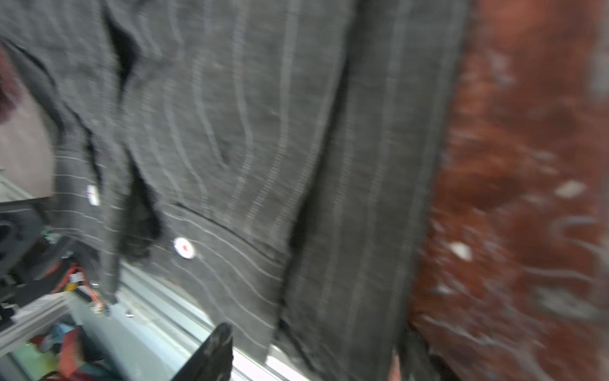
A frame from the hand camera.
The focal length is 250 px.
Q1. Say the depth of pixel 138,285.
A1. 255 millimeters.

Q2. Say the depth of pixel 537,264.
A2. 63 millimeters.

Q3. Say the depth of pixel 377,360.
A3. 91 millimeters.

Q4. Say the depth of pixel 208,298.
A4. 141 millimeters.

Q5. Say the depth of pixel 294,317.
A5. 107 millimeters.

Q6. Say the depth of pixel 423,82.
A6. 61 millimeters.

